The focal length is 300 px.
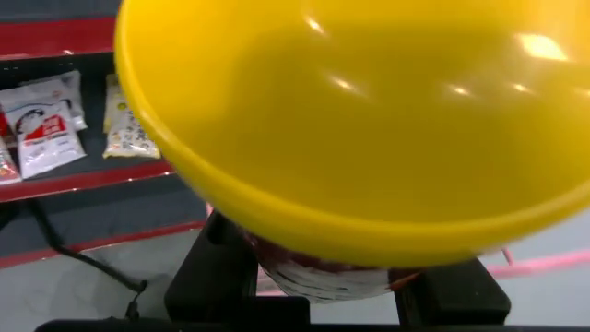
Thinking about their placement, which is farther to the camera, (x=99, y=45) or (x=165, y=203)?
(x=165, y=203)

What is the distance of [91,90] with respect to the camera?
815 millimetres

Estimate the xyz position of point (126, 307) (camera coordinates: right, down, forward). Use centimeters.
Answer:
(-59.0, 48.5, 104.8)

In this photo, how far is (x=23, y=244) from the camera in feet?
3.30

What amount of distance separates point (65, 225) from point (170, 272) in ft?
1.27

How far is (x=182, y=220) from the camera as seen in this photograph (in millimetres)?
1095

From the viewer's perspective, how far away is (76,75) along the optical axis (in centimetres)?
79.9

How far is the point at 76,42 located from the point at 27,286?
105.2cm

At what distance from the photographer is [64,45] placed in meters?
0.40

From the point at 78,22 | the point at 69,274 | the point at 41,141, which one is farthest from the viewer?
the point at 69,274

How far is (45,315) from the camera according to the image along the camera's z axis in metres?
1.01

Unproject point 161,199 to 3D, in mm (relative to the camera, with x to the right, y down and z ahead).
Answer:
(-495, 118, 1110)

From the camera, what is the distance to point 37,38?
1.262ft

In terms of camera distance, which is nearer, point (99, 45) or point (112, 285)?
point (99, 45)

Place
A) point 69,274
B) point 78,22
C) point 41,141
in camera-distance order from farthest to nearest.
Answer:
point 69,274 > point 41,141 > point 78,22

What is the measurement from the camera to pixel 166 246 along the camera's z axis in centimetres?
112.3

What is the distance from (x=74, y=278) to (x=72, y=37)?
3.250 ft

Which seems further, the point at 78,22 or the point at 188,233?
the point at 188,233

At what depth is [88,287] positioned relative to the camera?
1.05 m

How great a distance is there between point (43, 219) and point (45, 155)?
1.555 feet

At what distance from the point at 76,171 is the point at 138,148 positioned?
6.02 inches

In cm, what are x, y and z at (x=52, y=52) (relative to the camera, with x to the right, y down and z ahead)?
(-32.4, -15.4, 39.9)

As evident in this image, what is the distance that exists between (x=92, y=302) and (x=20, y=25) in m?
0.99
